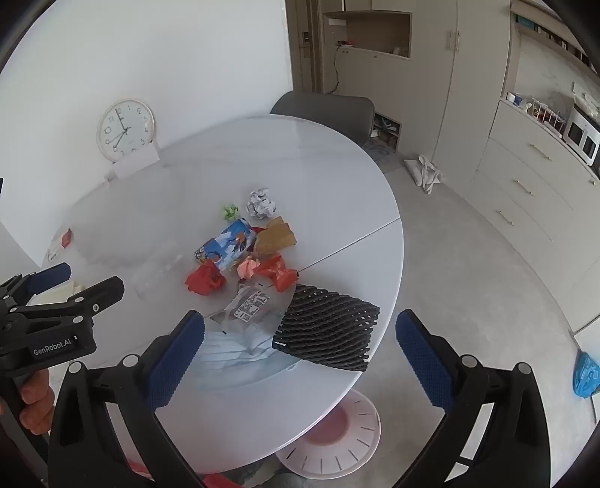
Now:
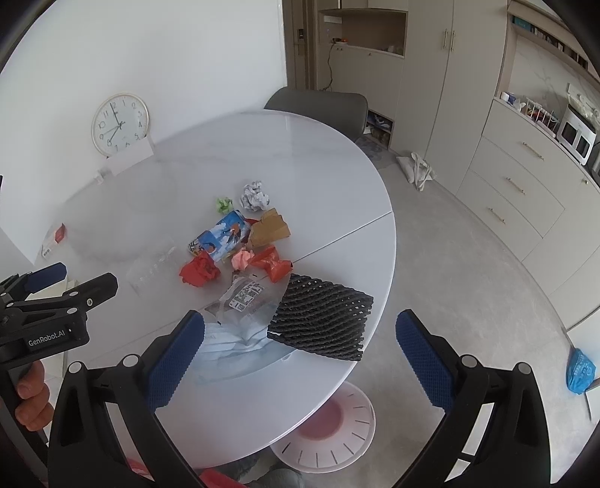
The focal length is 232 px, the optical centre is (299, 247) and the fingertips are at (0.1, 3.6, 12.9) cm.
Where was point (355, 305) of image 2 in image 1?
[361, 315]
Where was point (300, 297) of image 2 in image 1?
[305, 307]
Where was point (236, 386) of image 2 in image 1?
[241, 395]
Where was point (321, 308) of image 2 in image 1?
[327, 318]
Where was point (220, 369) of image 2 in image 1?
[224, 378]
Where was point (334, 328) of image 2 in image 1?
[340, 338]
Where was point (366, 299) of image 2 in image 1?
[372, 310]
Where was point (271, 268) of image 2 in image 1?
[277, 278]
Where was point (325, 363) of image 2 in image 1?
[330, 374]
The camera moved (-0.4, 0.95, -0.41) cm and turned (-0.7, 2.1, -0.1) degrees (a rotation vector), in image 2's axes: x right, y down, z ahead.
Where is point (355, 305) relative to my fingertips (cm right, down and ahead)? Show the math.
Match in image 1: (361, 315)
Lens distortion: small
With the camera's turn undone = (361, 315) rotated by (0.7, -2.1, 0.1) degrees = (352, 311)
Disparity in y = 311 − 305 = 6 px, too small to triangulate
Depth by eye ≈ 30.0 cm
Right of the camera ≈ 7.6 cm
Down from the camera ≈ 7.8 cm
Offset = (right, down, depth) − fingertips = (7.6, 7.8, 30.0) − (0.1, 3.6, 12.9) = (7.5, 4.2, 17.1) cm
Between the fingers? no
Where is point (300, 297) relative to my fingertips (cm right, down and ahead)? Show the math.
Match in image 1: (305, 307)
Lens distortion: small
With the camera's turn undone = (305, 307) rotated by (0.7, -2.1, 0.1) degrees = (296, 304)
Disparity in y = 304 − 297 = 7 px, too small to triangulate
Depth by eye ≈ 30.3 cm
Right of the camera = (x − centre x) × depth ÷ focal length = (300 − 299) × 30.3 ÷ 232 = 0.1 cm
Down from the camera = (y − centre y) × depth ÷ focal length = (297 − 247) × 30.3 ÷ 232 = 6.5 cm
Offset = (right, down, depth) − fingertips = (0.1, 6.5, 30.3) − (0.1, 3.6, 12.9) = (0.0, 2.9, 17.4) cm
Between the fingers? no
